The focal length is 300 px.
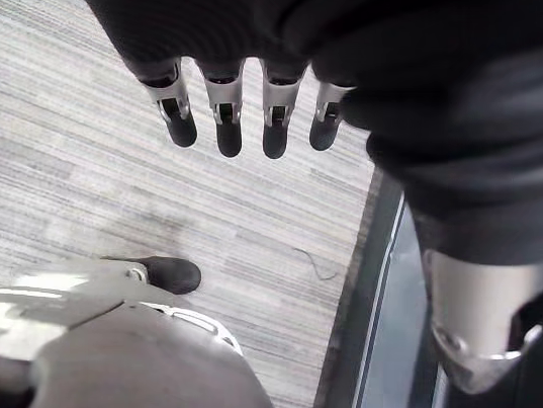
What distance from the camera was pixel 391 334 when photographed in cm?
52.2

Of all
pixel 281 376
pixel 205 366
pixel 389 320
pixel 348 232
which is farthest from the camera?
pixel 348 232

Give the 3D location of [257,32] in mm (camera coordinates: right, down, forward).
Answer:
(-4, -44, 82)

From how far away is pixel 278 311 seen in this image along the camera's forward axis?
604 millimetres

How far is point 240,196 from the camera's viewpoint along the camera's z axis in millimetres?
625

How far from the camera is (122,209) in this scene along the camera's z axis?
1.816ft

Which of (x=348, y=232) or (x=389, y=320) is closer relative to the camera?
(x=389, y=320)

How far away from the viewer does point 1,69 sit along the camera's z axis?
532mm

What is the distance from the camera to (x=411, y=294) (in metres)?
0.553

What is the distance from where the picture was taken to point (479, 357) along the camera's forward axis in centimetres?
8.0

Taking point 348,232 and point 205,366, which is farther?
point 348,232

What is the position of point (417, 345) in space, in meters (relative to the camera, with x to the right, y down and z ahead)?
(0.256, 0.249, 0.534)

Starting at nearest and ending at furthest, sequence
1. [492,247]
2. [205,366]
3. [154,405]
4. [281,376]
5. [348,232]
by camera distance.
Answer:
[492,247]
[154,405]
[205,366]
[281,376]
[348,232]

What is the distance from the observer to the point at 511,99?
0.164 feet

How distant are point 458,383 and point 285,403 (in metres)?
0.586

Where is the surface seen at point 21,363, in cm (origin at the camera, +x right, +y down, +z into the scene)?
(-7.9, 5.0, 9.2)

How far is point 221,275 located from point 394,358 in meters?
0.338

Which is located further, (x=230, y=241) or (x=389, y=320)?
(x=230, y=241)

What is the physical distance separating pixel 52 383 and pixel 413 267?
22.96 inches

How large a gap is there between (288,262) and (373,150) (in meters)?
0.571

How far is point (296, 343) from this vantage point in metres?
0.602

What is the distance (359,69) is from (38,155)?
0.628 metres

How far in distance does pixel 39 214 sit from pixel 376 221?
0.641 meters
